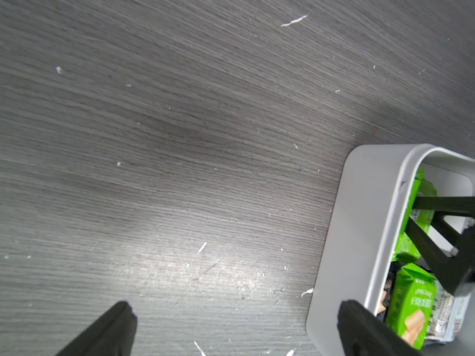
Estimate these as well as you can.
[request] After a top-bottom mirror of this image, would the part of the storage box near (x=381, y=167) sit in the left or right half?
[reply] right
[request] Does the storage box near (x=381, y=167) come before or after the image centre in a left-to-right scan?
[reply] after
